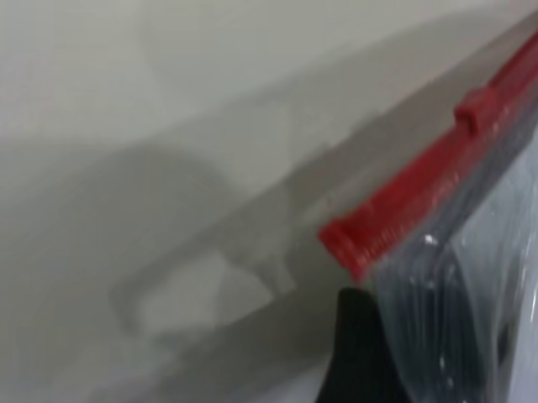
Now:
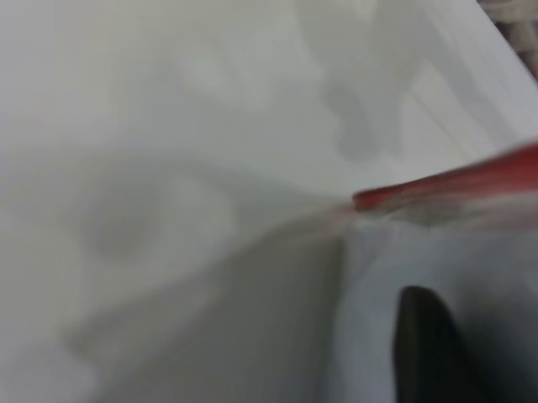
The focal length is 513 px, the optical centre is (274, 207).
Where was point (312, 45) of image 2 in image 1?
out of view
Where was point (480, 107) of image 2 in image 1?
out of view
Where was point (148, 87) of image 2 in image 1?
out of view
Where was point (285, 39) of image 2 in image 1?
out of view
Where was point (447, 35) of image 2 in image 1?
out of view
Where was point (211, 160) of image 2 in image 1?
out of view
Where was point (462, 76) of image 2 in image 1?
out of view
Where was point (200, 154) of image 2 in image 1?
out of view
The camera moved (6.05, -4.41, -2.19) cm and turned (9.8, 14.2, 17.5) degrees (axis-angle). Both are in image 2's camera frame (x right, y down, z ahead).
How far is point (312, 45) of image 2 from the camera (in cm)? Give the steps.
Match in image 1: out of view, so can't triangulate
Depth by eye ≈ 36.8 cm
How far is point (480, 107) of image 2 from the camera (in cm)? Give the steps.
Match in image 1: out of view, so can't triangulate
Depth by eye ≈ 51.3 cm
